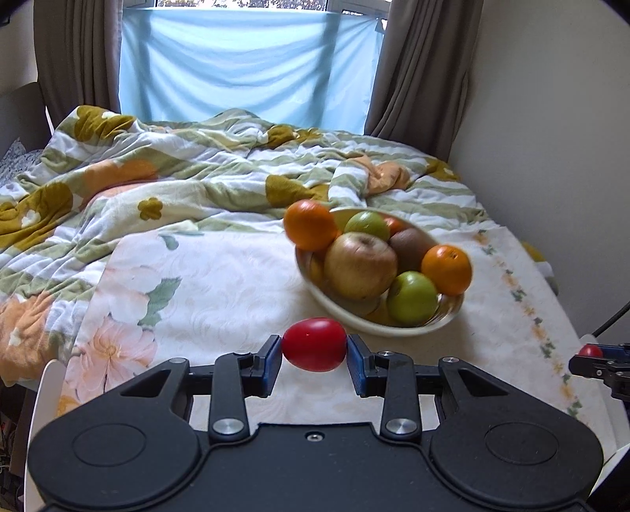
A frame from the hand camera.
- Distance of the spot at pixel [110, 144] from camera < 0.4 metres? (yes/no)
- No.
- Distance of the spot at pixel [293, 349] from camera < 0.07 metres? (yes/no)
- No.
- Distance of the spot at pixel [491, 449] from camera < 0.1 metres? (yes/no)
- Yes.
- Distance of the spot at pixel [82, 188] from camera < 1 metre? (yes/no)
- Yes.
- Distance of the spot at pixel [522, 372] from camera < 0.5 metres? (yes/no)
- Yes.
- Distance of the spot at pixel [493, 98] from camera < 0.6 metres? (yes/no)
- No.
- Distance from the spot at pixel [110, 144] to the spot at pixel [522, 372]?
- About 1.099 metres.
